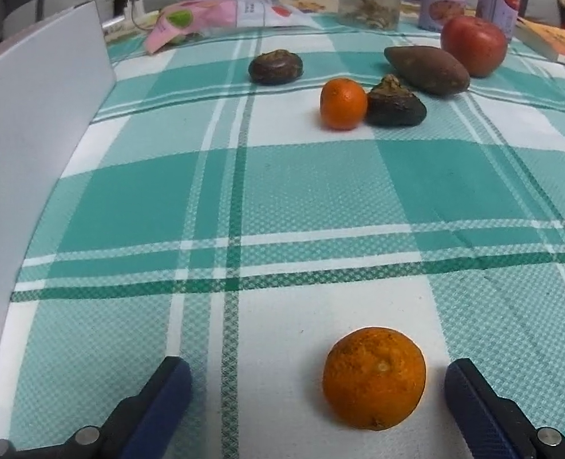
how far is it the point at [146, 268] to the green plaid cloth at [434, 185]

0.147 m.

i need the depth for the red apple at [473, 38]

0.256 m.

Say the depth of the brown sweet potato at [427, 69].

0.235 m.

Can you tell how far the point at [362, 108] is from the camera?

0.198 m.

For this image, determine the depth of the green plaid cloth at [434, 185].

0.172 m.

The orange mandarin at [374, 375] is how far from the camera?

0.090 m.

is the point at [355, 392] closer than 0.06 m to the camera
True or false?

False.

